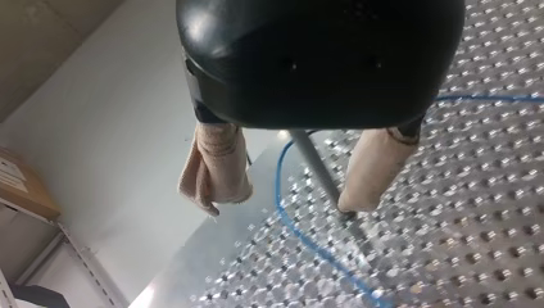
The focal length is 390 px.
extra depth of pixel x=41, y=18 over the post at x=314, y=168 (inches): 66.2
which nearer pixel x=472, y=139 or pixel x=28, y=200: pixel x=472, y=139
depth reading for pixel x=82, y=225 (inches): 56.2
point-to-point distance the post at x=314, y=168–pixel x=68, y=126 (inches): 71.3
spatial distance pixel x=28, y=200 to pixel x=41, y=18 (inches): 43.1
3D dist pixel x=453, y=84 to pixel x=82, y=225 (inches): 55.4
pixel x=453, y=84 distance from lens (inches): 14.1
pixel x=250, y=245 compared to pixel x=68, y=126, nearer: pixel x=250, y=245
